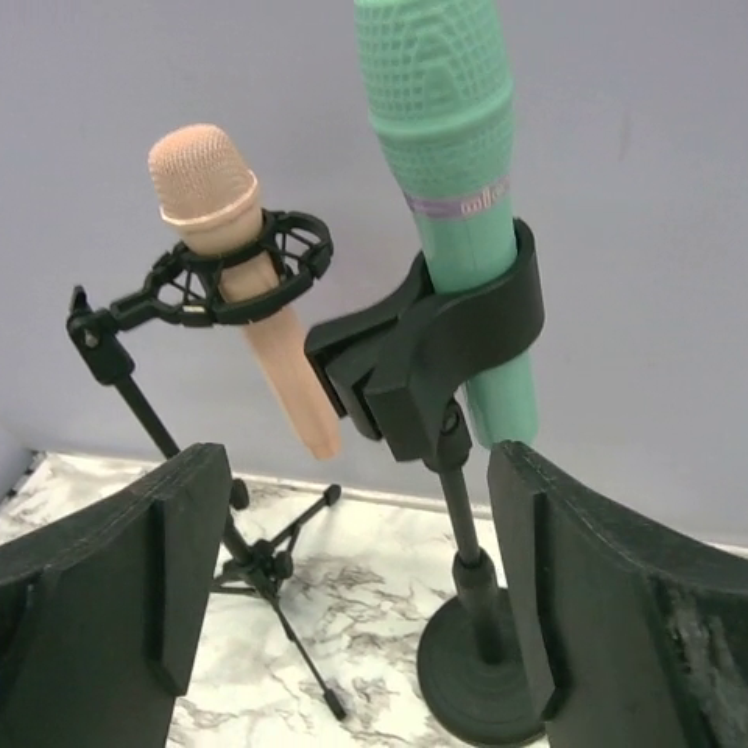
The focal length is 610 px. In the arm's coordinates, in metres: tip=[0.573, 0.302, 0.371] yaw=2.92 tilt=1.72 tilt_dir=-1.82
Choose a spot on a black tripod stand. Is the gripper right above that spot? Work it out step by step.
Black tripod stand: pixel (262, 564)
Spot straight below the gripper: below the picture
Error right in the picture ≈ -0.143 m
Error up in the picture ≈ 0.155 m
Picture right, in the arm's axes = (cos(yaw), sin(yaw)) = (cos(2.92), sin(2.92)) = (-0.976, 0.220)
Picture up, in the arm's axes = (-sin(yaw), cos(yaw)) = (-0.220, -0.976)
Move = error right · picture right + error up · picture up = -0.143 · (-0.976, 0.220) + 0.155 · (-0.220, -0.976) = (0.105, -0.183) m
New position = tip + move = (0.573, 0.302) + (0.105, -0.183) = (0.678, 0.119) m
Distance to move = √(0.105² + (-0.183)²) = 0.211 m
Lined up (within 0.02 m)? 0.211 ≥ 0.02, so no
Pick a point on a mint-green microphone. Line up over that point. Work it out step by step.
Mint-green microphone: pixel (435, 69)
Spot straight below the gripper: below the picture
Error right in the picture ≈ 0.034 m
Error up in the picture ≈ 0.081 m
Picture right, in the arm's axes = (cos(yaw), sin(yaw)) = (cos(2.92), sin(2.92)) = (-0.976, 0.220)
Picture up, in the arm's axes = (-sin(yaw), cos(yaw)) = (-0.220, -0.976)
Move = error right · picture right + error up · picture up = 0.034 · (-0.976, 0.220) + 0.081 · (-0.220, -0.976) = (-0.051, -0.072) m
New position = tip + move = (0.573, 0.302) + (-0.051, -0.072) = (0.522, 0.230) m
Distance to move = √((-0.051)² + (-0.072)²) = 0.088 m
Lined up to begin with (within 0.02 m)? 0.088 ≥ 0.02, so no
